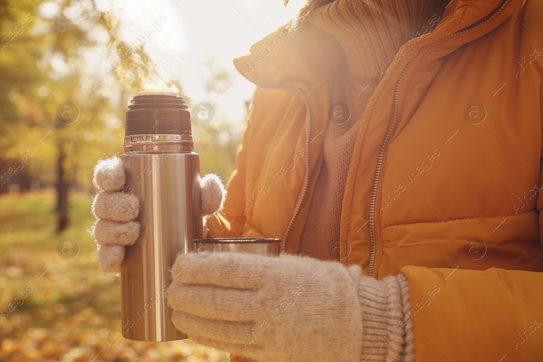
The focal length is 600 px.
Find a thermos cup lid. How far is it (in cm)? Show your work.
Position in the image: (236, 246)
Edges: (194, 247), (279, 245)
Size in the image = √((279 - 194)² + (247 - 245)²) = 85 px
Physical size ≈ 7.2 cm
Distance from the camera = focal length × physical size / size in the image = 600 × 7.2 / 85 = 50.8 cm
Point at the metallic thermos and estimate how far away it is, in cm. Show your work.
Position in the image: (159, 210)
Edges: (150, 340), (165, 93)
Size in the image = √((165 - 150)² + (340 - 93)²) = 247 px
Physical size ≈ 22.2 cm
Distance from the camera = focal length × physical size / size in the image = 600 × 22.2 / 247 = 53.9 cm
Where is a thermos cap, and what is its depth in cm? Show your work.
Position in the image: (158, 114)
Edges: (126, 114), (190, 114)
Size in the image = 190 - 126 = 64 px
Physical size ≈ 5.5 cm
Distance from the camera = focal length × physical size / size in the image = 600 × 5.5 / 64 = 51.6 cm
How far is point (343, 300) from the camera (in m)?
0.496
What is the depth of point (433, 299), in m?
0.495
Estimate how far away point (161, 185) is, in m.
0.531
